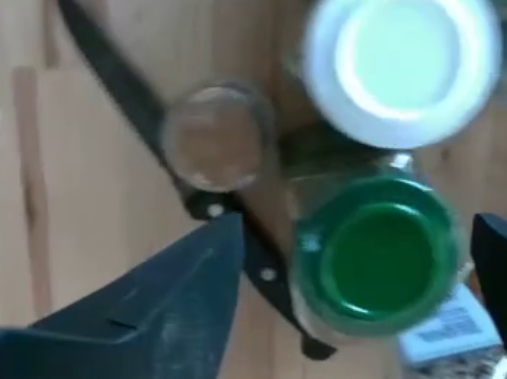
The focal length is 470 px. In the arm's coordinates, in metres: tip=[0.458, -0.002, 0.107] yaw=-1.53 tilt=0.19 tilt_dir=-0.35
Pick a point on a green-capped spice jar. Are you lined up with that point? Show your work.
Green-capped spice jar: at (375, 228)
Going straight down, the gripper lands at: (357, 221)
Offset right in the picture ≈ 0.004 m
Offset up in the picture ≈ -0.002 m
Picture right, in the arm's axes = (cos(yaw), sin(yaw)) = (cos(-1.53), sin(-1.53)) = (0.041, -0.999)
Picture up, in the arm's axes = (-sin(yaw), cos(yaw)) = (0.999, 0.041)
Move = offset right * picture right + offset up * picture up = 0.004 * (0.041, -0.999) + (-0.002) * (0.999, 0.041) = (-0.002, -0.004) m
New position = tip + move = (0.458, -0.002) + (-0.002, -0.004) = (0.456, -0.006) m
Distance to move = sqrt((-0.002)^2 + (-0.004)^2) = 0.004 m
Lined up (within 0.02 m)? 0.004 < 0.02, so yes
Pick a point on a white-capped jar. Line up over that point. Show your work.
White-capped jar: at (401, 38)
Going straight down, the gripper lands at: (357, 221)
Offset right in the picture ≈ 0.009 m
Offset up in the picture ≈ 0.044 m
Picture right, in the arm's axes = (cos(yaw), sin(yaw)) = (cos(-1.53), sin(-1.53)) = (0.041, -0.999)
Picture up, in the arm's axes = (-sin(yaw), cos(yaw)) = (0.999, 0.041)
Move = offset right * picture right + offset up * picture up = 0.009 * (0.041, -0.999) + 0.044 * (0.999, 0.041) = (0.044, -0.007) m
New position = tip + move = (0.458, -0.002) + (0.044, -0.007) = (0.502, -0.009) m
Distance to move = sqrt(0.044^2 + (-0.007)^2) = 0.045 m
Lined up already (within 0.02 m)? 0.045 >= 0.02, so no
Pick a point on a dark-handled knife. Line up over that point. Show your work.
Dark-handled knife: at (130, 90)
Going straight down, the gripper lands at: (357, 221)
Offset right in the picture ≈ -0.084 m
Offset up in the picture ≈ 0.025 m
Picture right, in the arm's axes = (cos(yaw), sin(yaw)) = (cos(-1.53), sin(-1.53)) = (0.041, -0.999)
Picture up, in the arm's axes = (-sin(yaw), cos(yaw)) = (0.999, 0.041)
Move = offset right * picture right + offset up * picture up = -0.084 * (0.041, -0.999) + 0.025 * (0.999, 0.041) = (0.022, 0.085) m
New position = tip + move = (0.458, -0.002) + (0.022, 0.085) = (0.480, 0.083) m
Distance to move = sqrt(0.022^2 + 0.085^2) = 0.088 m
Lined up already (within 0.02 m)? 0.088 >= 0.02, so no
